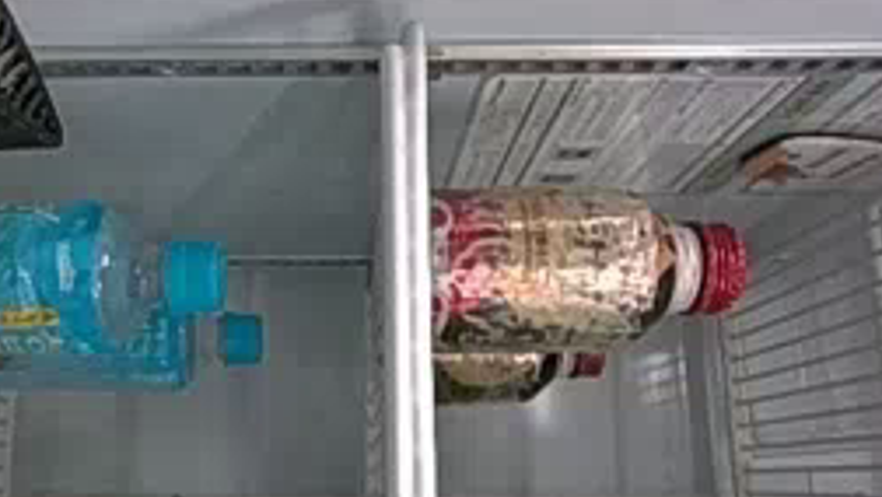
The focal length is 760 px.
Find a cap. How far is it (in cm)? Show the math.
Location: (194, 264)
Endpoints: (194, 243), (194, 313)
Apparent span = 313 - 243 = 70 px
True span ≈ 2.8 cm
Depth = focal length * true span / apparent span = 760 * 2.8 / 70 = 30.4 cm
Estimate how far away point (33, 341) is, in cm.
30.6
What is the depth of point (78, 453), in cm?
60.1
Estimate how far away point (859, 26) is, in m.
0.29
